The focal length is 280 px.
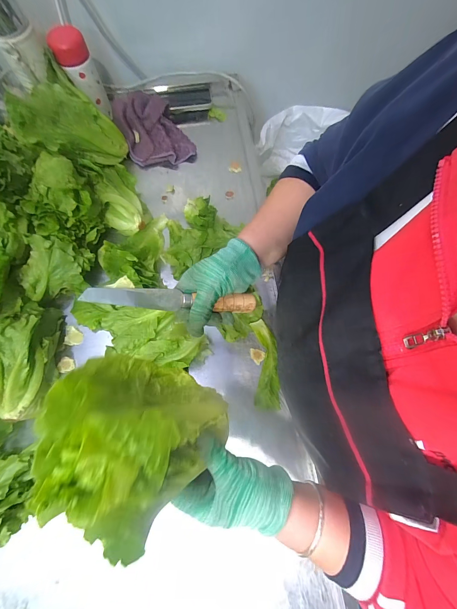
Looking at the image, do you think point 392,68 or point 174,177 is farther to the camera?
point 392,68

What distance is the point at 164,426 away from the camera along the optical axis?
0.684ft

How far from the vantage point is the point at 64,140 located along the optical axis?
52.5cm

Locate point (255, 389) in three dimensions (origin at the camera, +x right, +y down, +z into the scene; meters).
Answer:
(0.044, 0.139, 0.458)

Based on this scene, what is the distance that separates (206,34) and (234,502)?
1.017m

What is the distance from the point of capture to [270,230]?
34.2 cm

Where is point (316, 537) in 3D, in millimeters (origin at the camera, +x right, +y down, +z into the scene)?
(83, 218, 264)

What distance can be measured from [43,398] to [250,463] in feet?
1.192

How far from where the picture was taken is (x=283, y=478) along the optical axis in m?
0.277

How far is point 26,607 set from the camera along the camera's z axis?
1.263ft

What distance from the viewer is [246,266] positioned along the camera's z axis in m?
0.344

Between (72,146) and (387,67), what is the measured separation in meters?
1.132

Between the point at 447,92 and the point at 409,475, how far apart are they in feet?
0.850

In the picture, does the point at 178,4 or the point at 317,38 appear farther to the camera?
the point at 317,38

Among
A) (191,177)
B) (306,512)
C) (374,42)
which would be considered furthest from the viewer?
(374,42)

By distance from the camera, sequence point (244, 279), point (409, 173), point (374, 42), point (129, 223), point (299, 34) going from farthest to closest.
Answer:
point (374, 42)
point (299, 34)
point (129, 223)
point (244, 279)
point (409, 173)

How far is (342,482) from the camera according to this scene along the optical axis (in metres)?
0.250

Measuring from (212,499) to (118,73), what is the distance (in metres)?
0.872

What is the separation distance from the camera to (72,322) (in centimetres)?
50.9

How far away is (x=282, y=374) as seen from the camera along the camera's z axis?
31.4 centimetres

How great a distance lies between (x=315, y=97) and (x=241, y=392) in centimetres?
118.4

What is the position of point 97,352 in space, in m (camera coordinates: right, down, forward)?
(-0.232, 0.085, 0.499)

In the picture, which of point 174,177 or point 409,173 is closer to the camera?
point 409,173
